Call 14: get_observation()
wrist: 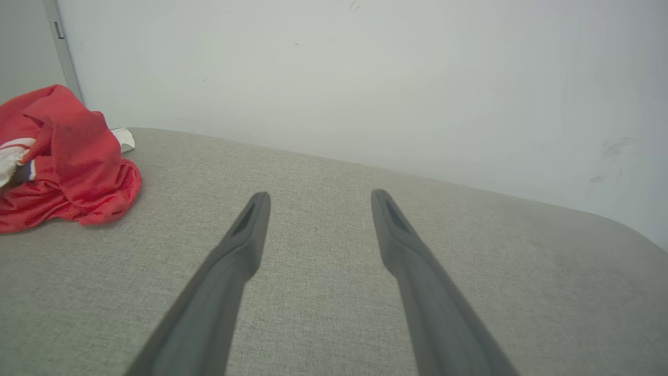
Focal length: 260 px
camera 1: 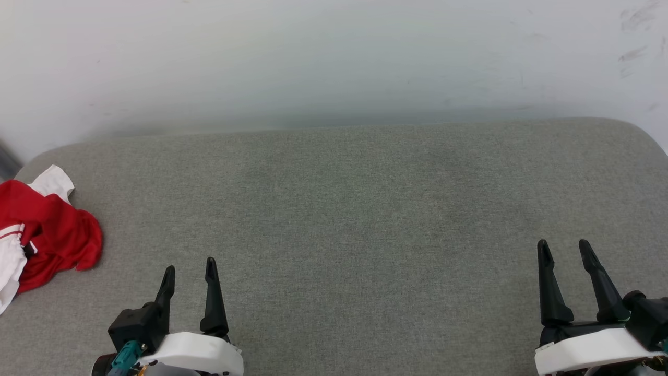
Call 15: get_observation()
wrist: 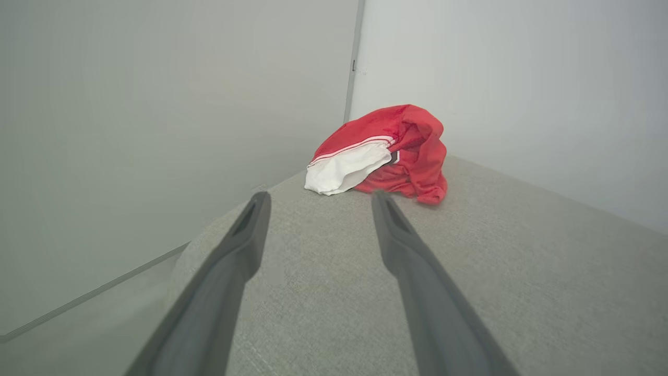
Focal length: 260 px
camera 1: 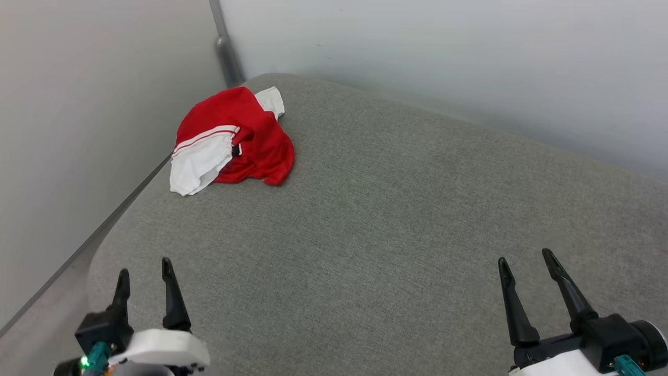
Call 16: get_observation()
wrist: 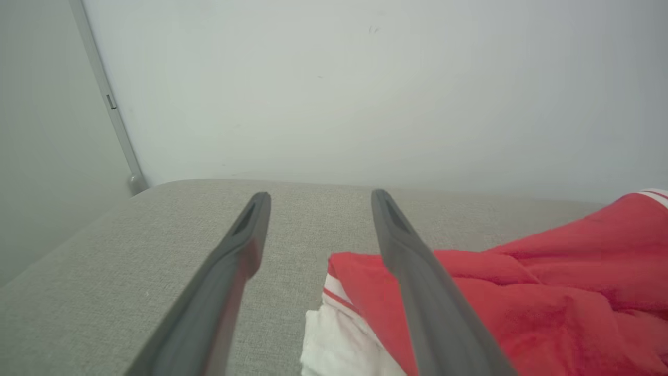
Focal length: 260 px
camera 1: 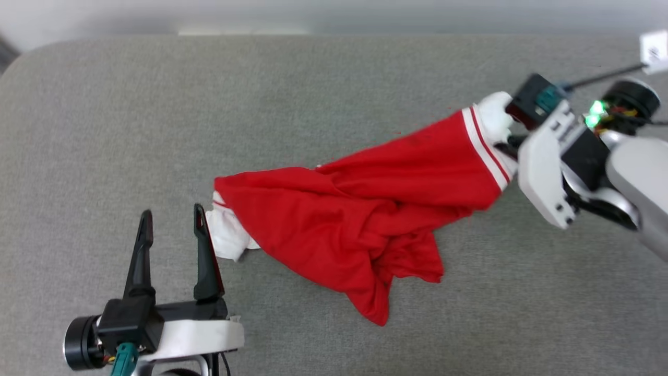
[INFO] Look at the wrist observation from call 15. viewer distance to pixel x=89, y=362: 38.8 cm.
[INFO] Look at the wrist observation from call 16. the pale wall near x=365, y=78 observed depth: 55.0 cm.
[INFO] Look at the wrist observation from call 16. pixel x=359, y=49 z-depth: 52.7 cm.
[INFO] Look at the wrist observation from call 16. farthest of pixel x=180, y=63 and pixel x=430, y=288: Pixel x=180, y=63.
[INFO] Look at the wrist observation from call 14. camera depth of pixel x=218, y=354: 6.0 cm.
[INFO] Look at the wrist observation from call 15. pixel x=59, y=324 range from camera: 42.1 cm.
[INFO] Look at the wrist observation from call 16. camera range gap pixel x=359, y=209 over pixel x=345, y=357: 19.6 cm.
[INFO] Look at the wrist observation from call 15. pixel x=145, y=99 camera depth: 40.3 cm.
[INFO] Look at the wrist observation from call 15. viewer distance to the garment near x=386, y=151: 35.5 cm.
